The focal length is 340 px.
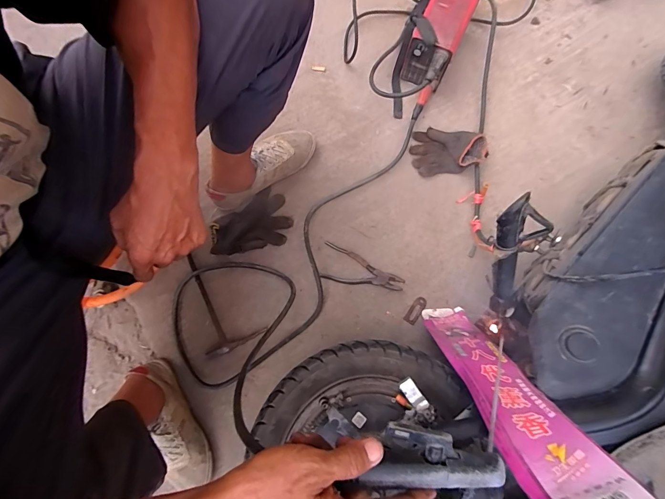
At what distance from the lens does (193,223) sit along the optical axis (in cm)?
39.8

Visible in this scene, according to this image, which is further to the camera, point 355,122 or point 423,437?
point 355,122

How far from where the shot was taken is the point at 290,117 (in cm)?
84.2

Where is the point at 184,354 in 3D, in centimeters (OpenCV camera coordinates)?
(-31.3, 22.2, 72.7)

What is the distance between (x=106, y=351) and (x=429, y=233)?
0.760 metres

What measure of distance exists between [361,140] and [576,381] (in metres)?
0.635

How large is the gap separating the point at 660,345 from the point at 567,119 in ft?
2.045

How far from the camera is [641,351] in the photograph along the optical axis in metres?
0.426

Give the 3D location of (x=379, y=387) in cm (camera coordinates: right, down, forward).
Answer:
(7.1, 21.1, 52.4)

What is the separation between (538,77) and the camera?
85.9 cm

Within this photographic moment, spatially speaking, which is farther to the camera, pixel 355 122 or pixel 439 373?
pixel 355 122

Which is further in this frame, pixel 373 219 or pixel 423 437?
pixel 373 219

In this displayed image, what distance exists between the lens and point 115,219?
37.9 centimetres

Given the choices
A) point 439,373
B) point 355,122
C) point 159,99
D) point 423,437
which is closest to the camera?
point 423,437

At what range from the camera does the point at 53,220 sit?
1.328 ft

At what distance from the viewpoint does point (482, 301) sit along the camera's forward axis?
2.377ft

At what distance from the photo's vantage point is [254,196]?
2.614ft

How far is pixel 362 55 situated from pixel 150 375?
88.9 centimetres

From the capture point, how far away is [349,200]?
31.62 inches

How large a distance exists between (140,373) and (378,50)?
3.068ft

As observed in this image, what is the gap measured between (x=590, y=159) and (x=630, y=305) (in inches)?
20.38

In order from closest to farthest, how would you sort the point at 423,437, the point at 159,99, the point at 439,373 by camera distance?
1. the point at 423,437
2. the point at 159,99
3. the point at 439,373

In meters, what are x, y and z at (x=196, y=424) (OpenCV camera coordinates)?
(-0.271, 0.349, 0.686)
